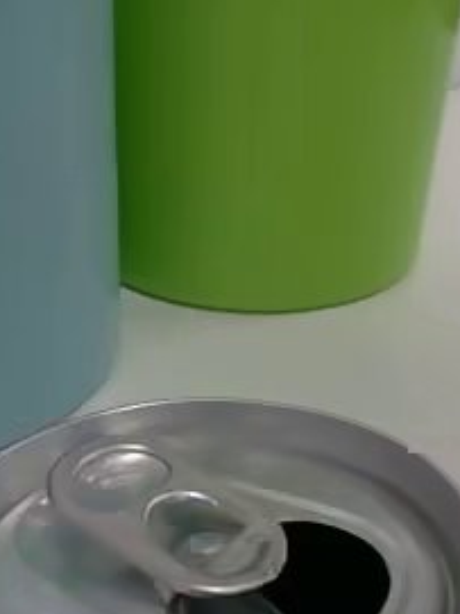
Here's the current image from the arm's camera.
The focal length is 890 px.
- point (14, 132) distance from viewpoint: 23.3 cm
- closest to lens, point (402, 393) or point (449, 128): Point (402, 393)
- front-most of point (377, 331), point (30, 19): Point (30, 19)
- measured depth of point (440, 286): 37.9 cm
- camera-to-point (173, 150) distance: 32.5 cm
